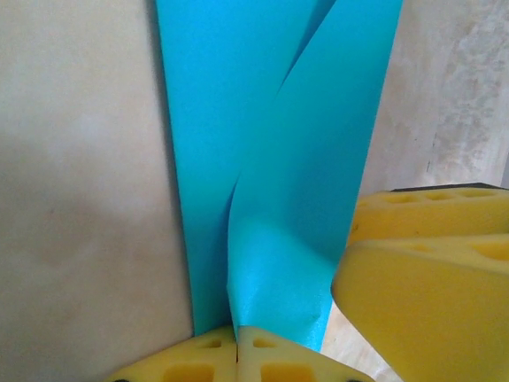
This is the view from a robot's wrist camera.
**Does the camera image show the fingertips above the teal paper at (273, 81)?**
No

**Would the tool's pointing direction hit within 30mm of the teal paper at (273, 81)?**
No

